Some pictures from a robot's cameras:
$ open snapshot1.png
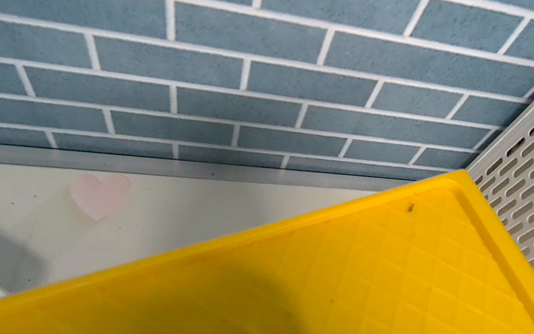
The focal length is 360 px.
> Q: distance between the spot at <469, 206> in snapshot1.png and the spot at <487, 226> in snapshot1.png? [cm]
~0.9 cm
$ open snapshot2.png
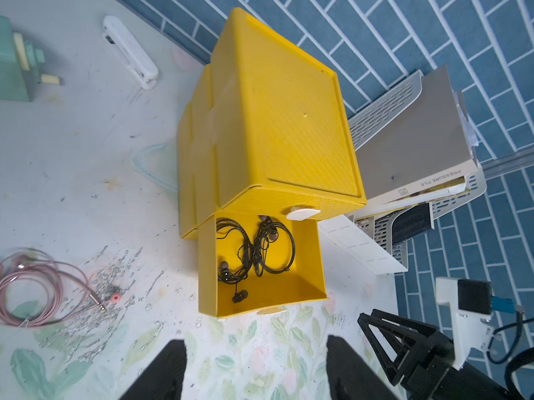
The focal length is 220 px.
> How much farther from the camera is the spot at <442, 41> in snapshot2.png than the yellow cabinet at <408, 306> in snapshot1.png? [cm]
35.8 cm
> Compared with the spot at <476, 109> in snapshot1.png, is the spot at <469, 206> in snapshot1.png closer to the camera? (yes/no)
Yes
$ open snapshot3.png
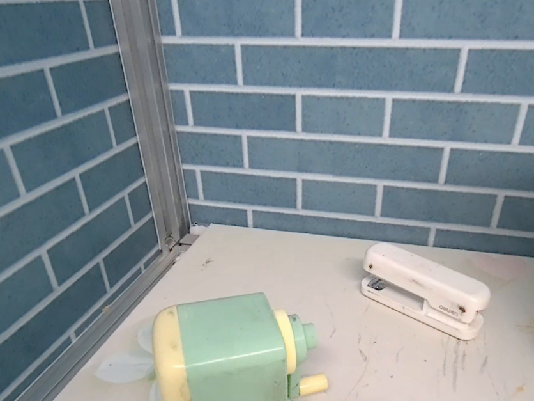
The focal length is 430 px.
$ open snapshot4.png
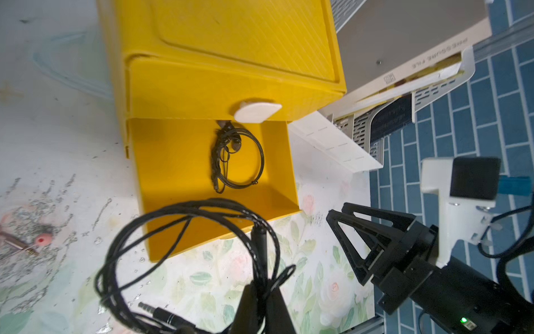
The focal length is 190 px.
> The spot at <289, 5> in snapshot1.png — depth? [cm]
~27.2 cm
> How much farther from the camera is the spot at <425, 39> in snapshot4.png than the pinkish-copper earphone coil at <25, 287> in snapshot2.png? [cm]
4.5 cm
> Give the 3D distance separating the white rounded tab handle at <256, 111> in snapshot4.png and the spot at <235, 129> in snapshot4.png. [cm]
~9.7 cm
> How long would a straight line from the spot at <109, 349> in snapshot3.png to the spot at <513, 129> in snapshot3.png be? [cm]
~40.9 cm
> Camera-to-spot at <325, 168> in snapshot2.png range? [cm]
~27.1 cm
